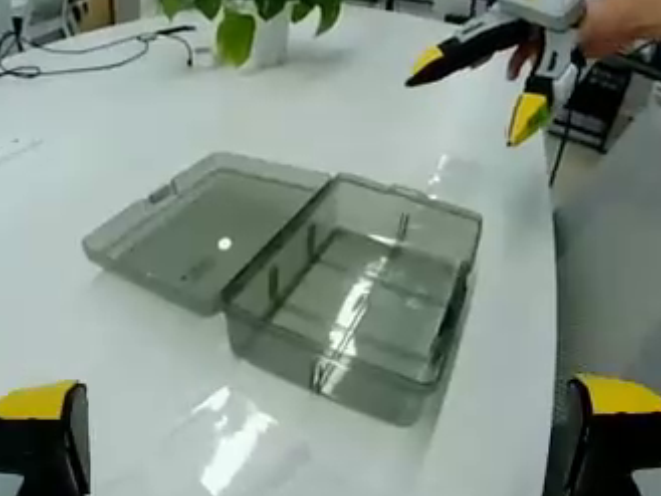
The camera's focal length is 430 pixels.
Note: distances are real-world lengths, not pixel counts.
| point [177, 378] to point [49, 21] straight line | 2.872m |
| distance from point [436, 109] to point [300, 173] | 0.363m |
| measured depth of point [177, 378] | 0.217m |
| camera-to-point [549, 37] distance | 0.302m |
